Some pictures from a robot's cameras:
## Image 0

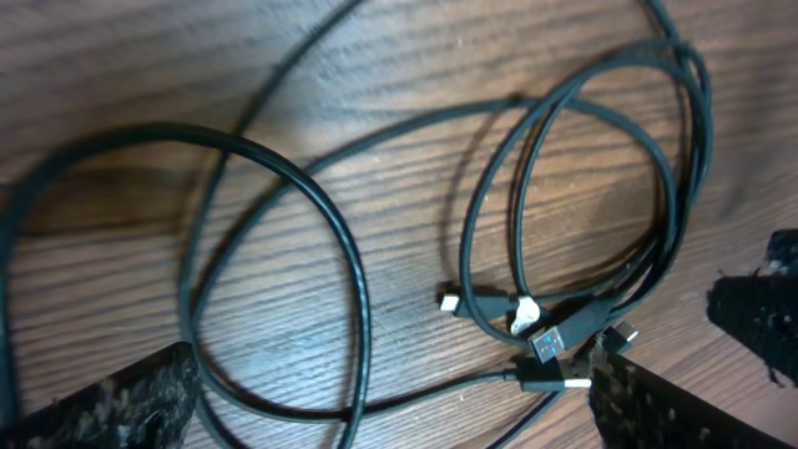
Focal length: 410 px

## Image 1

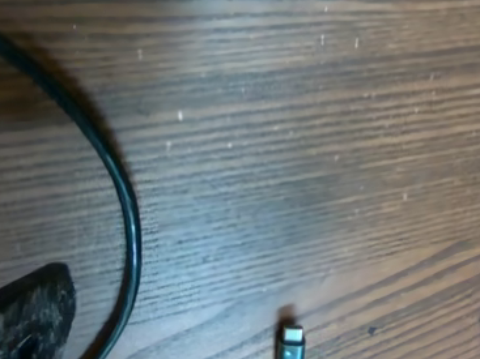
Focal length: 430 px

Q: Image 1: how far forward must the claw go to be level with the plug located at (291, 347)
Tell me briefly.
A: The plug located at (291, 347): 5.0 cm.
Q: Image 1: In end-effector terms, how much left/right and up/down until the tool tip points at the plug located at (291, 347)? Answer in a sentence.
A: Slide 0.3 cm to the right and 8.3 cm down.
